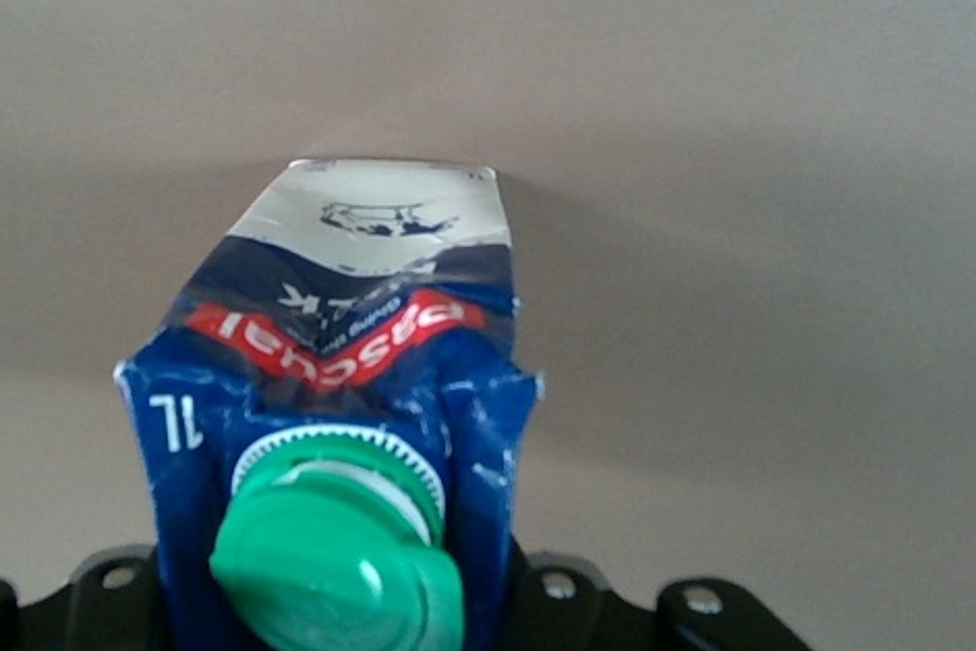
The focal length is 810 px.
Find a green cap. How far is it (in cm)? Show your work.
Location: (328, 560)
Endpoints: (210, 563), (441, 540)
Size in the image = sqrt((441 - 210)^2 + (563 - 540)^2) = 232 px
Real size: about 3.4 cm
Depth = focal length * real size / size in the image = 810 * 3.4 / 232 = 11.9 cm
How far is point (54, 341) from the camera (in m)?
0.325
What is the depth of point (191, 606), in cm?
12.1
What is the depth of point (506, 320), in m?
0.160
